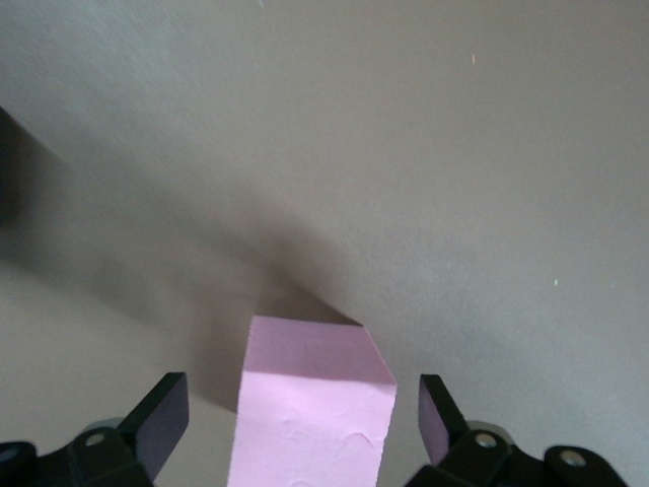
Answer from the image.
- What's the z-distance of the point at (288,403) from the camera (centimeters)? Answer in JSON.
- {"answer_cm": 15.1}
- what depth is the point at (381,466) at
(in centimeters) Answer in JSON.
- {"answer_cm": 23.4}
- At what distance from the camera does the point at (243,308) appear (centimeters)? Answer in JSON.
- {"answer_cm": 20.4}
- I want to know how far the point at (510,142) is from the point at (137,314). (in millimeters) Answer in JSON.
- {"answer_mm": 212}
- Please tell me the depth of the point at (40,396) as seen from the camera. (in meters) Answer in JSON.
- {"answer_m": 0.200}
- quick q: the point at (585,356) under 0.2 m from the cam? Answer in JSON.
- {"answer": false}
